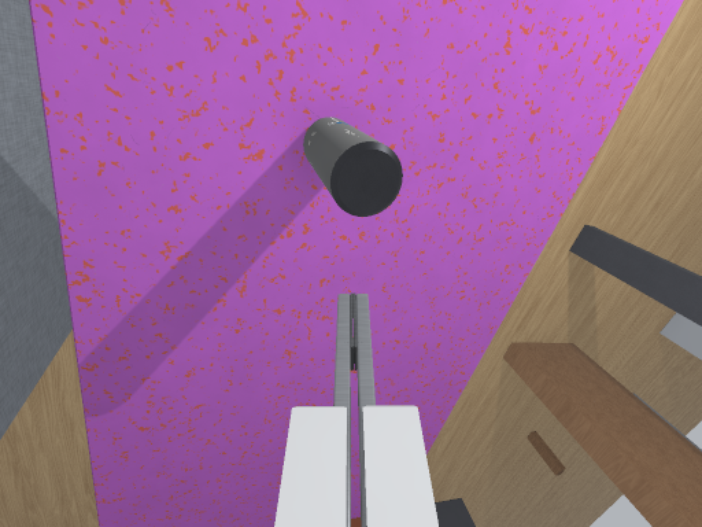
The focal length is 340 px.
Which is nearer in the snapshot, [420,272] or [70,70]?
[70,70]

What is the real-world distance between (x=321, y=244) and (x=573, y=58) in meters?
0.345

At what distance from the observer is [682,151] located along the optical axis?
1.478 meters

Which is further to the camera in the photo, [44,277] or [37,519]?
[37,519]

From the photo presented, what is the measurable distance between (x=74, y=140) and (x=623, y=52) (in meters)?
0.566

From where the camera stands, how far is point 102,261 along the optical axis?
0.340 meters

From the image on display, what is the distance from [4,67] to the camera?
2.088 feet

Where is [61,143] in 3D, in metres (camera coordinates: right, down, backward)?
(-0.245, -0.101, -0.283)

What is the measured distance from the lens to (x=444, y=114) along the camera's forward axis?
359mm

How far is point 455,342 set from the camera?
1.815 ft

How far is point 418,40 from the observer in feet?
1.040

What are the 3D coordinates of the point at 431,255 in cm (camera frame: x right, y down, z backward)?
(10.7, -1.0, -44.9)

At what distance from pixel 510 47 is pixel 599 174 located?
1.404 metres

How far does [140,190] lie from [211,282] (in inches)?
4.68

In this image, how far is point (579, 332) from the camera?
1973 millimetres

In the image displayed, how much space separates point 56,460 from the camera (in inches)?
55.09

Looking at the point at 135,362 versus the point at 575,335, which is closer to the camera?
the point at 135,362
